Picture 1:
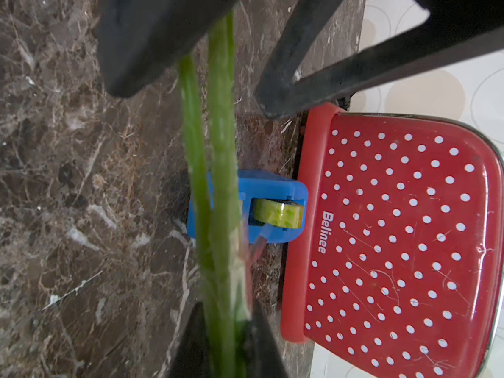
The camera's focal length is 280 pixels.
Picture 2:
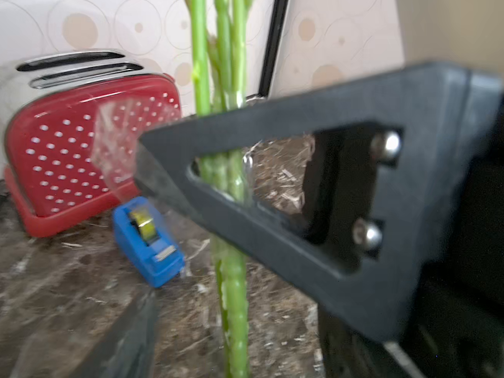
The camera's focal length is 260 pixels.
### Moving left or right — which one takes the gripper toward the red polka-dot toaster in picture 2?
Left.

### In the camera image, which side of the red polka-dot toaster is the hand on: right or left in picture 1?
Left.

